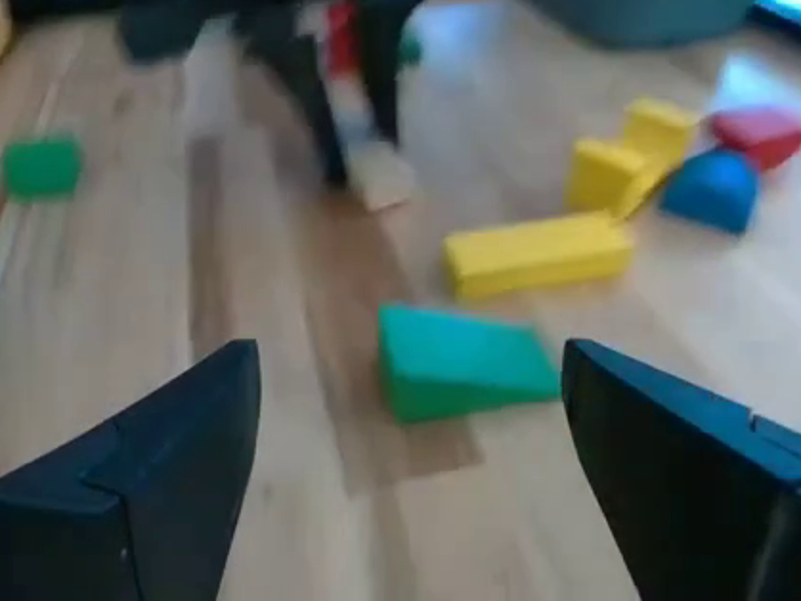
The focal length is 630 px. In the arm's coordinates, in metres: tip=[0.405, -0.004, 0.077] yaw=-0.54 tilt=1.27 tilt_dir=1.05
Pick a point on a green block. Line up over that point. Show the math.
Green block: pixel (463, 362)
Going straight down, the gripper lands at: (411, 590)
Gap right in the picture ≈ 0.020 m
Gap up in the picture ≈ 0.062 m
Picture right, in the arm's axes = (cos(yaw), sin(yaw)) = (cos(-0.54), sin(-0.54)) = (0.858, -0.514)
Picture up, in the arm's axes = (-sin(yaw), cos(yaw)) = (0.514, 0.858)
Move = gap right * picture right + gap up * picture up = 0.020 * (0.858, -0.514) + 0.062 * (0.514, 0.858) = (0.049, 0.043) m
Target = tip + move = (0.405, -0.004) + (0.049, 0.043) = (0.454, 0.039) m
Distance to move = sqrt(0.049^2 + 0.043^2) = 0.065 m
Lined up already (within 0.02 m)? 0.065 >= 0.02, so no
